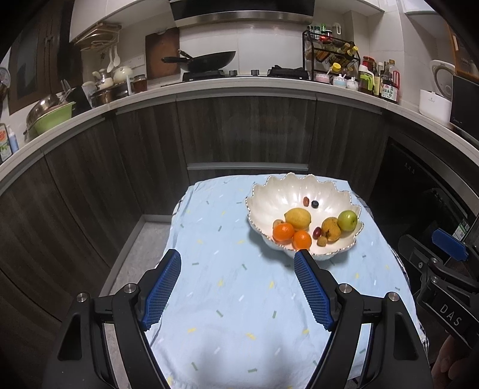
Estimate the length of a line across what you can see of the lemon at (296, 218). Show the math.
Actual size ≈ 6.1 cm
Edge pixels: (284, 218), (311, 219)
Size in the image = sqrt((311 - 284)^2 + (219 - 218)^2) = 27 px
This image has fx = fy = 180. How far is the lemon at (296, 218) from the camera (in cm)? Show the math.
Depth = focal length * actual size / size in the image = 180 * 6.1 / 27 = 40.7 cm
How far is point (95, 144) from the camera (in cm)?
61.9
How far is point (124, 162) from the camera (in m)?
0.852
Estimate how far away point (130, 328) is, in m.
0.048
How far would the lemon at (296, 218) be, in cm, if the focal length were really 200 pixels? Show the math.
Depth = focal length * actual size / size in the image = 200 * 6.1 / 27 = 45.2 cm
